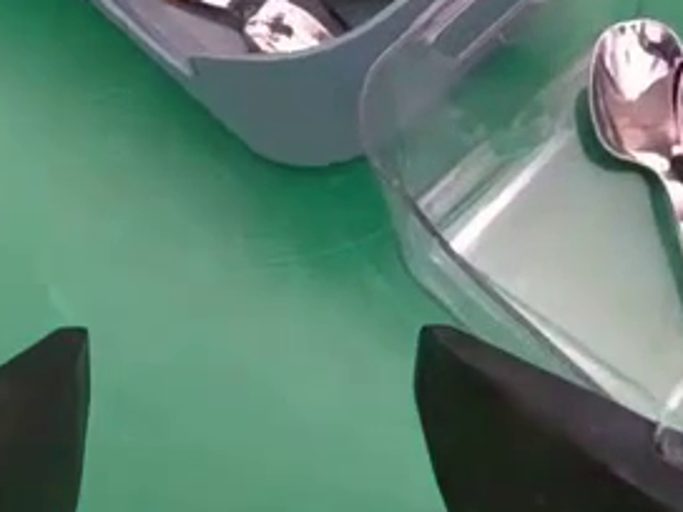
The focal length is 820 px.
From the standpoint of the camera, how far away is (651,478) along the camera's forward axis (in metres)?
0.072

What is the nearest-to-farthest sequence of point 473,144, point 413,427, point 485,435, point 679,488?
point 679,488
point 485,435
point 413,427
point 473,144

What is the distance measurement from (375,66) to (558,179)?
0.123 meters

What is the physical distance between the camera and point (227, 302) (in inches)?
13.43

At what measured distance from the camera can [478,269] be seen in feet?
1.105

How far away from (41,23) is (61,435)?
365 millimetres

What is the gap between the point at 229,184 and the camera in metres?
0.360

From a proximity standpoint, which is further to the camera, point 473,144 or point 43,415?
point 473,144

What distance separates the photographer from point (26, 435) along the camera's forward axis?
2.85 inches

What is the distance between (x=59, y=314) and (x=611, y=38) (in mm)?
250

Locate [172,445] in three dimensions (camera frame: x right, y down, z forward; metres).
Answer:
(-0.068, 0.076, 0.323)

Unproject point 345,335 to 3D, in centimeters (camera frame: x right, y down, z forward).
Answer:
(0.0, 3.1, 33.4)

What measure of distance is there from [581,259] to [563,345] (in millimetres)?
34

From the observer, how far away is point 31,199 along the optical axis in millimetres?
364

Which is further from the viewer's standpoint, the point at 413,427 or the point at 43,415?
the point at 413,427

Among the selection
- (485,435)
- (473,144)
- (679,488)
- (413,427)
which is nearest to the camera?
(679,488)

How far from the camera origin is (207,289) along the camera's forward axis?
0.343 meters

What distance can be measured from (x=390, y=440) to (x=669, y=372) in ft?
0.329

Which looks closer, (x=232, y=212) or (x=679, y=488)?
(x=679, y=488)

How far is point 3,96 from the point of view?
38.5cm

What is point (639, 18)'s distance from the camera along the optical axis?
0.363 metres

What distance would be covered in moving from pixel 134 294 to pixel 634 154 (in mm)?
205

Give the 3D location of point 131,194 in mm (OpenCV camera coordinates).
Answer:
(-95, -28, 361)
